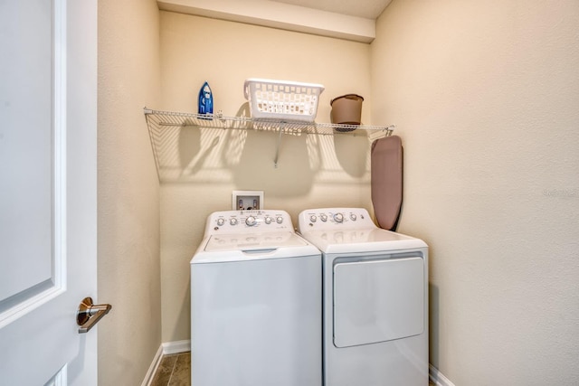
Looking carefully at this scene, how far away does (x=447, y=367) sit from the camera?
134cm

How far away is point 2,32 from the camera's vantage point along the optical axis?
1.22 feet

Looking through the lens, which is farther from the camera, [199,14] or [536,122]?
[199,14]

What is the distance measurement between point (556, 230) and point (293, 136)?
1.61 meters

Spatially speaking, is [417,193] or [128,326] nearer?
[128,326]

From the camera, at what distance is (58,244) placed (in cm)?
50

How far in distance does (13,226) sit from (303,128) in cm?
178

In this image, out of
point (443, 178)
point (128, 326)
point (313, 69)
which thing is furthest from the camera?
point (313, 69)

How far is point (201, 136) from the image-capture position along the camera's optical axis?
178 cm

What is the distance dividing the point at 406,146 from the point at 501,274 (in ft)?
3.15

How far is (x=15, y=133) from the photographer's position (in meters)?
0.40

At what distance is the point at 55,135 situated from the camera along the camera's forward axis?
493mm

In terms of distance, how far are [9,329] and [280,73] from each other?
2.02 meters

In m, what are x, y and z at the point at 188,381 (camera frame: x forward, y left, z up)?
(1.45, 0.66, -1.23)

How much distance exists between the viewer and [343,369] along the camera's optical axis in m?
1.20

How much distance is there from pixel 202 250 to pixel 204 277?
14 cm

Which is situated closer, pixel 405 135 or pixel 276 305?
pixel 276 305

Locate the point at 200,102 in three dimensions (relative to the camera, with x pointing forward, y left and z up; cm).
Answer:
(164, 66, 67)

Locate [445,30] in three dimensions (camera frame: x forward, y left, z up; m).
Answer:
(1.33, -0.93, 0.97)

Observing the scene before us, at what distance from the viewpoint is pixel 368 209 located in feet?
6.77

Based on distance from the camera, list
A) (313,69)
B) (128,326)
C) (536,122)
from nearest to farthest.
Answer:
(536,122) → (128,326) → (313,69)

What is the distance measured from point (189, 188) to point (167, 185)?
0.16 meters

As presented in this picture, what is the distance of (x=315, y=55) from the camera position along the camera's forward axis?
6.53 feet
